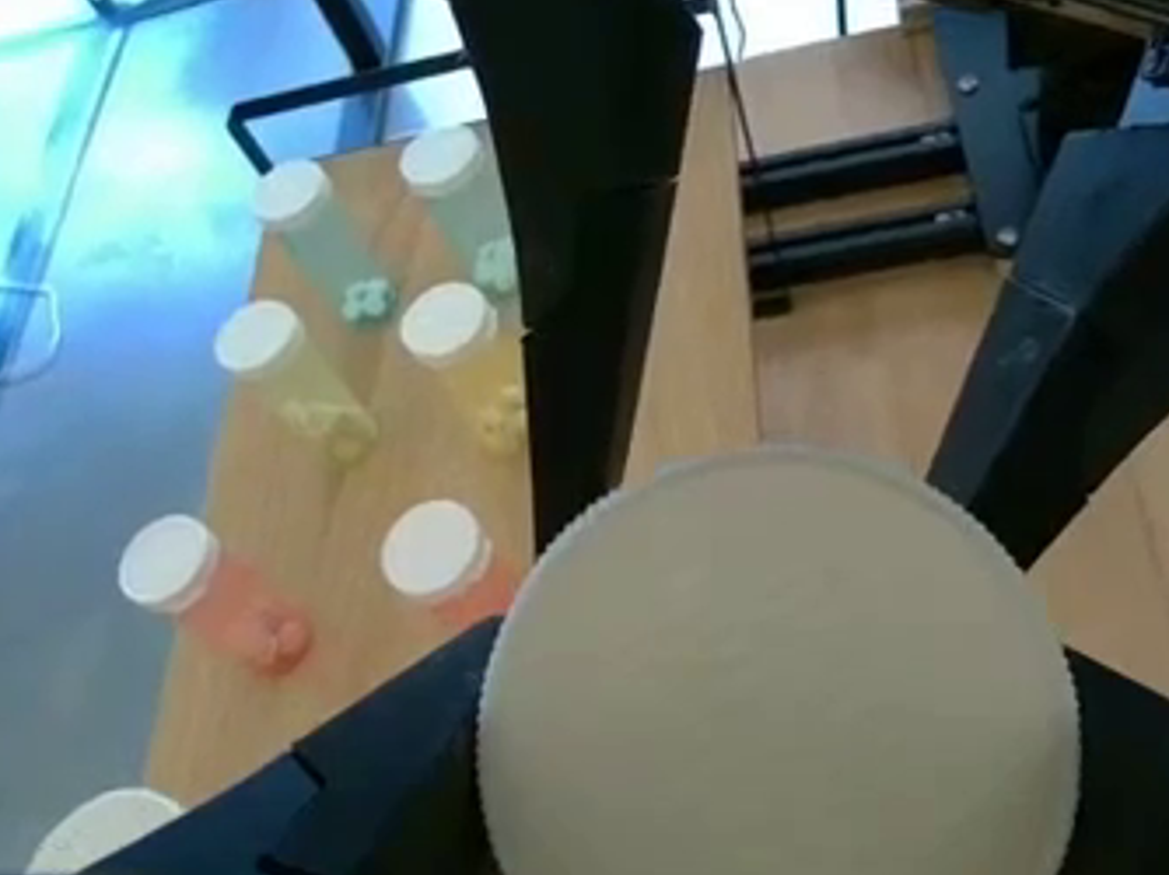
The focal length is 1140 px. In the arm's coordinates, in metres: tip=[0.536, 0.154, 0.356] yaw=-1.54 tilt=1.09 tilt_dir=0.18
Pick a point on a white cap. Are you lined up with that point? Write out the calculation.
White cap: at (169, 561)
Where the gripper would land if it went straight down: (768, 679)
Error right in the picture: about -0.183 m
Error up in the picture: about 0.131 m
Picture right, in the arm's axes = (cos(yaw), sin(yaw)) = (cos(-1.54), sin(-1.54)) = (0.031, -1.000)
Picture up, in the arm's axes = (-sin(yaw), cos(yaw)) = (1.000, 0.031)
Move = error right * picture right + error up * picture up = -0.183 * (0.031, -1.000) + 0.131 * (1.000, 0.031) = (0.125, 0.187) m
New position = tip + move = (0.536, 0.154) + (0.125, 0.187) = (0.661, 0.341) m
Distance to move = sqrt(0.125^2 + 0.187^2) = 0.225 m
Lined up (within 0.02 m)? 0.225 >= 0.02, so no
